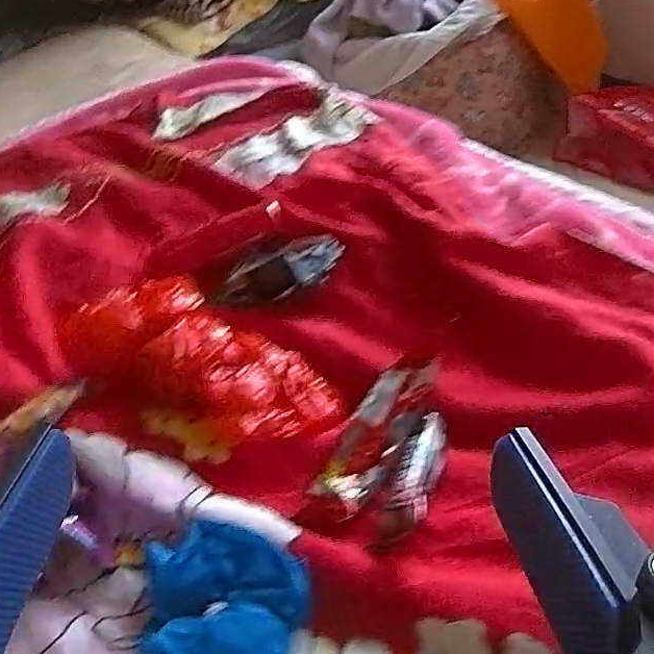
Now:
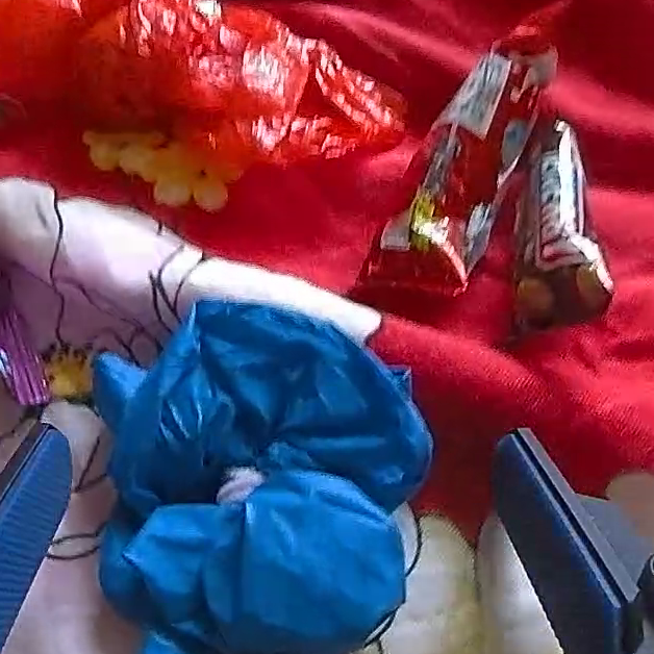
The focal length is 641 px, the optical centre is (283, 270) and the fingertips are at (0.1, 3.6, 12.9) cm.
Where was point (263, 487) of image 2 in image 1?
[224, 610]
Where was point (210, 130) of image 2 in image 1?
[219, 416]
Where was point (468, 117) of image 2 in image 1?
[369, 413]
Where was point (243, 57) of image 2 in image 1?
[239, 372]
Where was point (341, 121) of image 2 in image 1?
[298, 412]
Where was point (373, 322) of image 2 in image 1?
[294, 534]
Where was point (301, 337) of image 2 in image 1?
[249, 539]
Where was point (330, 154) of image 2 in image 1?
[286, 435]
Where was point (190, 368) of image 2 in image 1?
[194, 552]
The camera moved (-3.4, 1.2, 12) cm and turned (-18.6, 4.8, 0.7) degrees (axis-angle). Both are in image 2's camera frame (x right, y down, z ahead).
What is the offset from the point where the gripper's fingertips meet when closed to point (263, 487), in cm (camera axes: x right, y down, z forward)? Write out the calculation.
In image 1: (224, 610)
Lens distortion: too large to triangulate
Depth ≈ 10.7 cm
Right of the camera ≈ -0.3 cm
Down from the camera ≈ 3.8 cm
From the fingertips = (right, down, depth) − fingertips = (-0.3, 3.8, 10.7) − (0.1, 3.6, 12.9) = (-0.4, 0.2, -2.2) cm
Between the fingers? yes
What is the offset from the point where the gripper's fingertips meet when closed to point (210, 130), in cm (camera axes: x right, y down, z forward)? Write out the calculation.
In image 1: (219, 416)
Lens distortion: too large to triangulate
Depth ≈ 17.8 cm
Right of the camera = (x − centre x) × depth / focal length = (210 − 283) × 17.8 / 641 = -2.0 cm
Down from the camera = (y − centre y) × depth / focal length = (130 − 270) × 17.8 / 641 = -3.9 cm
From the fingertips = (right, down, depth) − fingertips = (-2.0, -3.9, 17.8) − (0.1, 3.6, 12.9) = (-2.1, -7.5, 4.9) cm
Between the fingers? no
